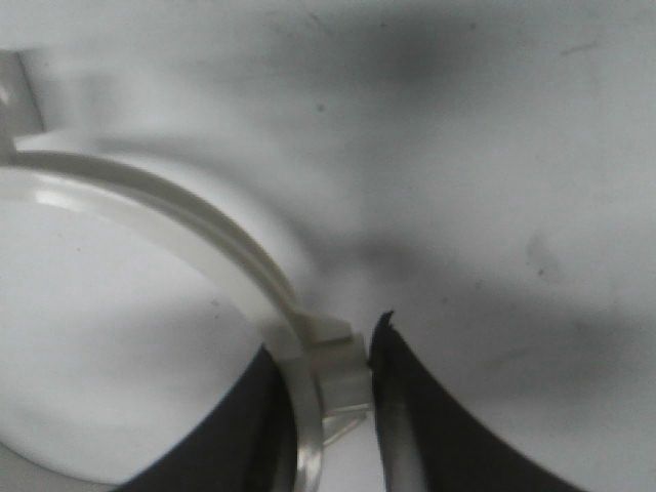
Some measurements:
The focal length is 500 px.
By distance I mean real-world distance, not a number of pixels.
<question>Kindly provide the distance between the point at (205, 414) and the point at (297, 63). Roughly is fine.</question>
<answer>It comes to 11 cm.</answer>
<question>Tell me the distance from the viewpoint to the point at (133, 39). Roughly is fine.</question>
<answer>Close to 13 cm.</answer>
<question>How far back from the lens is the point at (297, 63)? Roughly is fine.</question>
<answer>13 cm, roughly.</answer>
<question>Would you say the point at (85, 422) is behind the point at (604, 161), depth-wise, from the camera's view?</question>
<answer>yes</answer>
